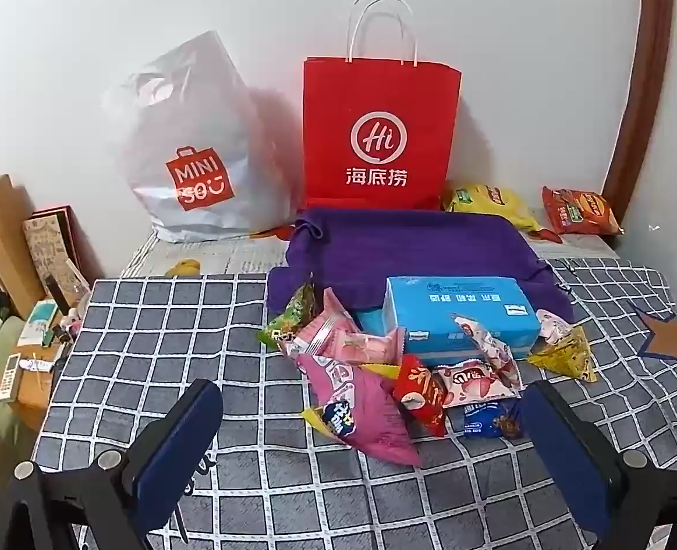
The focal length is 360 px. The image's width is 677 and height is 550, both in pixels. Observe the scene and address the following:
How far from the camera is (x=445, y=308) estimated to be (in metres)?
0.340

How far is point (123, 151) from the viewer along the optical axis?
1.480 feet

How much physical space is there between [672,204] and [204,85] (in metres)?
0.860

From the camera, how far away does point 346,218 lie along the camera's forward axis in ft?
1.873

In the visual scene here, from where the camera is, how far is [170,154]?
462 mm

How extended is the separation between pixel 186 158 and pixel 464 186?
48.2 centimetres

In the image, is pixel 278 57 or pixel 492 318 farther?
pixel 278 57

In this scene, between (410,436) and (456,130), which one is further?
(456,130)

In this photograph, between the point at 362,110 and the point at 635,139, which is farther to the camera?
the point at 635,139

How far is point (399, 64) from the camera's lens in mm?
438

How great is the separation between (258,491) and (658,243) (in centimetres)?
82.8

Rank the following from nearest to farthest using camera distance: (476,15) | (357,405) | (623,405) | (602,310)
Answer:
(357,405) < (623,405) < (602,310) < (476,15)

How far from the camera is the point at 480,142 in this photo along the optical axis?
61.7 centimetres

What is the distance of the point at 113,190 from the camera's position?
64.5 centimetres

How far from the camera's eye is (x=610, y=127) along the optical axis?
1.885ft

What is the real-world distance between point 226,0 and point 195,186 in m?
0.325

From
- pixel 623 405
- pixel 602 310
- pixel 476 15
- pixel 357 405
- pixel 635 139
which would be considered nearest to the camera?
pixel 357 405

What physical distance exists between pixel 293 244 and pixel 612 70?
29.11 inches

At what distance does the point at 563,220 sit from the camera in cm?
60.2

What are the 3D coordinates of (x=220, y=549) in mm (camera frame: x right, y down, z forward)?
(-95, 204, 201)

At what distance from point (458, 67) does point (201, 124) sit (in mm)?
438

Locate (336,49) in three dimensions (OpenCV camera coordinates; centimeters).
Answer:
(-1.1, -37.6, 51.4)

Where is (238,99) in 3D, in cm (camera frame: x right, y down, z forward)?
(-14.3, -24.1, 44.0)
